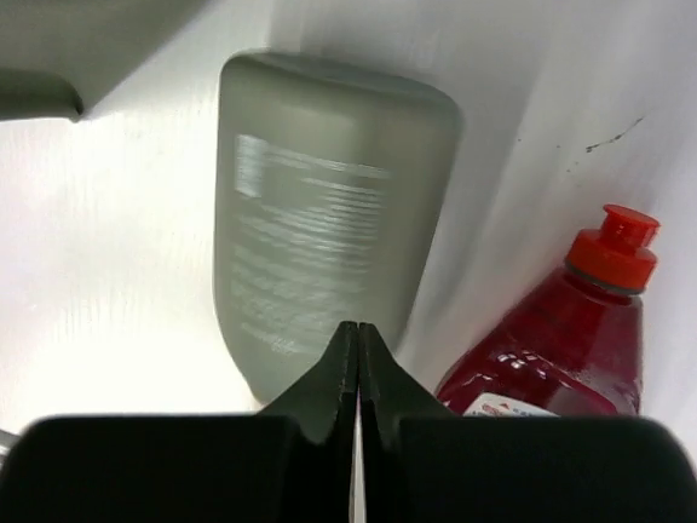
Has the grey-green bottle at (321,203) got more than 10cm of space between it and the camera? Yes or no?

yes

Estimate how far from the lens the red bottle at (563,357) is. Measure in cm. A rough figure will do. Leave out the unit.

18

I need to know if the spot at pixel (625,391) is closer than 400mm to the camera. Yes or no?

yes

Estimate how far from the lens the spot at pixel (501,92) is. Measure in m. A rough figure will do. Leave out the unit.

0.19

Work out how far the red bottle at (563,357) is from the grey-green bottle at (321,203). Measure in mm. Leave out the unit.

109

